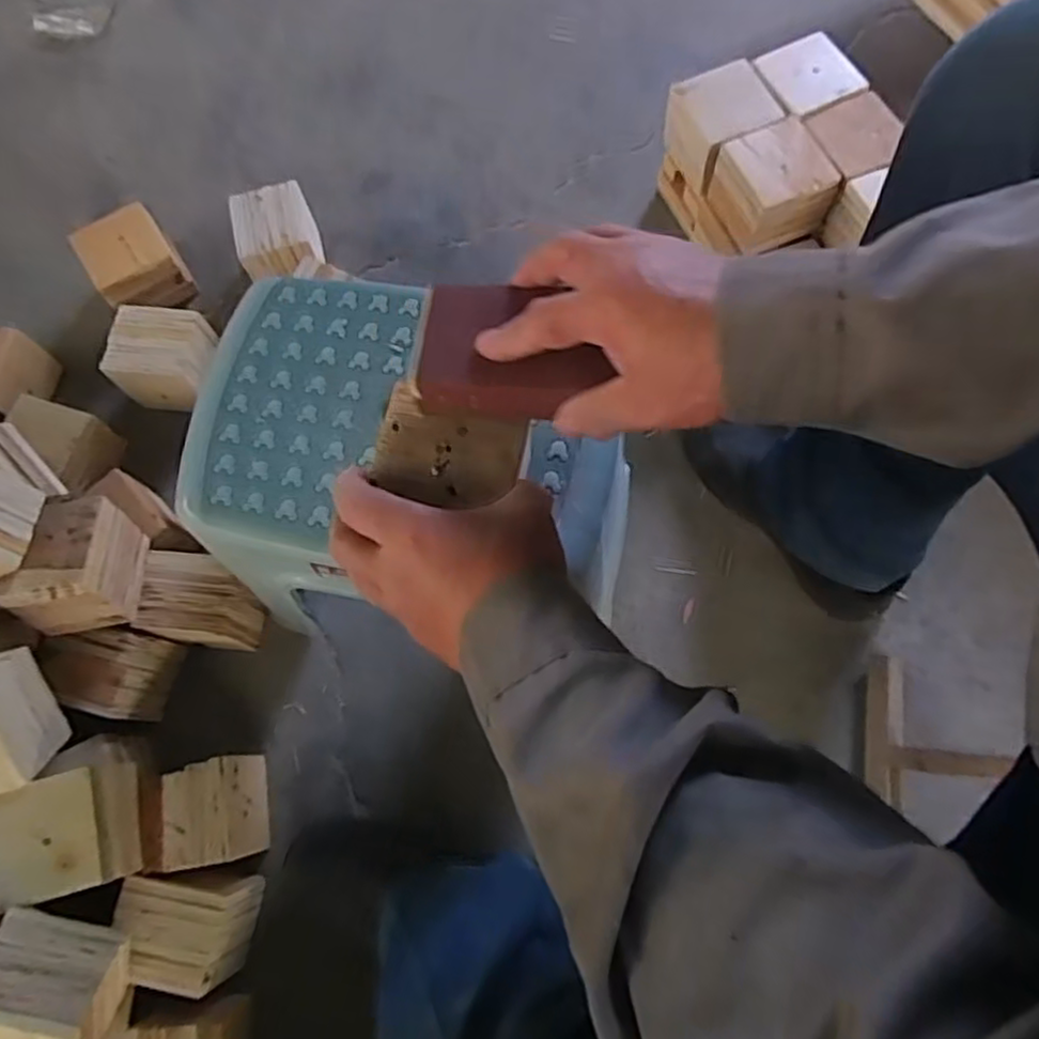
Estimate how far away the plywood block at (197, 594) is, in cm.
74.9
